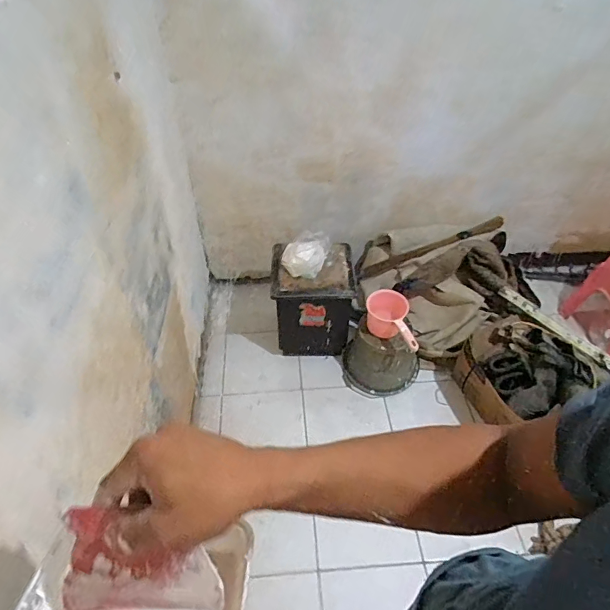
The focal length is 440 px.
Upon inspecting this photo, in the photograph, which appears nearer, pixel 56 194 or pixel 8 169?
pixel 8 169

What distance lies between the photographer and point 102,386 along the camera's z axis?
795 mm

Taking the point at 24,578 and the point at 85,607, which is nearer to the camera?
the point at 85,607

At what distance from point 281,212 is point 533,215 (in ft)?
3.315

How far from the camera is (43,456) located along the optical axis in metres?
0.589

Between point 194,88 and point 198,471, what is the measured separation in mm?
1363

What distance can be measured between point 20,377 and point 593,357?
1437 millimetres

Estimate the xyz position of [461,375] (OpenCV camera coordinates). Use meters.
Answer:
(0.538, 0.243, 1.539)

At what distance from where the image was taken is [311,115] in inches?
57.47

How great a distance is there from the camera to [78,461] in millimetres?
679

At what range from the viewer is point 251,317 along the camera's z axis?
197.5cm

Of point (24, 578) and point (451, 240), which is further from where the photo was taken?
point (451, 240)

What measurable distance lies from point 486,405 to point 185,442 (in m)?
1.310

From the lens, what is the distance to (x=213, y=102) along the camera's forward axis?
4.668ft

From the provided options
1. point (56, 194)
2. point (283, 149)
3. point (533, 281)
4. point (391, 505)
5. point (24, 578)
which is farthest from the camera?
point (533, 281)

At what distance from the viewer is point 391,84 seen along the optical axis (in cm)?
133.1

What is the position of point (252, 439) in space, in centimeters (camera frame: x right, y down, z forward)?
(-19.5, 49.6, 164.5)

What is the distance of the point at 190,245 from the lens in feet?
5.868

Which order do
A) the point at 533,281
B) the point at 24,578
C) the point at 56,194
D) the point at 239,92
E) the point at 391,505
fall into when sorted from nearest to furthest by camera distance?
the point at 391,505 < the point at 24,578 < the point at 56,194 < the point at 239,92 < the point at 533,281

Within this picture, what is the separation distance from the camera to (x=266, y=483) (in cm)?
31.3

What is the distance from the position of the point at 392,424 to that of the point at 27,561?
1.210m

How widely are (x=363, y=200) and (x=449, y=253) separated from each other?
1.394ft

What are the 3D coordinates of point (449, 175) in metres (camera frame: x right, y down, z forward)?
(0.543, -0.489, 1.660)
